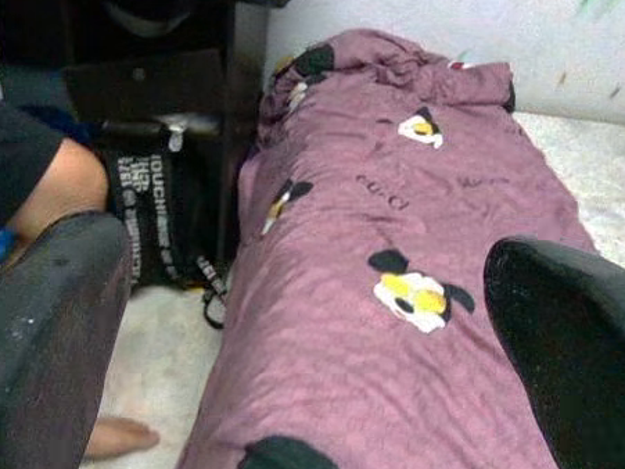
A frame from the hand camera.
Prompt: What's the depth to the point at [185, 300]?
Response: ~120.6cm

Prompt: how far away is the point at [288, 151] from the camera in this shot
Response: ~99.8cm

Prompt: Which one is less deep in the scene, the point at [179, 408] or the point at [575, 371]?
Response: the point at [575, 371]

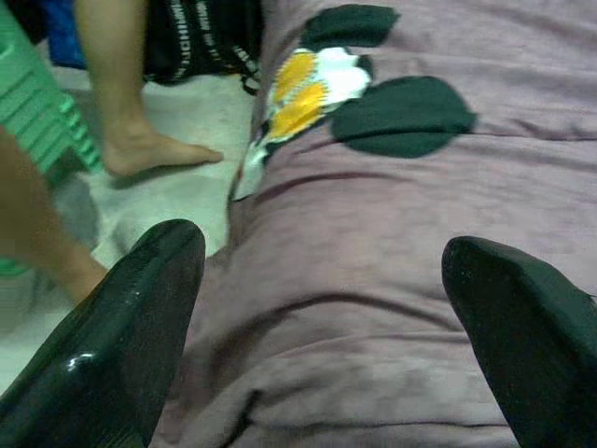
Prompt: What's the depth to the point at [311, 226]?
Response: ~19.2cm

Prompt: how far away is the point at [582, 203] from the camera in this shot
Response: ~18.4cm

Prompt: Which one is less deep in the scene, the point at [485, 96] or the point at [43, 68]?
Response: the point at [485, 96]

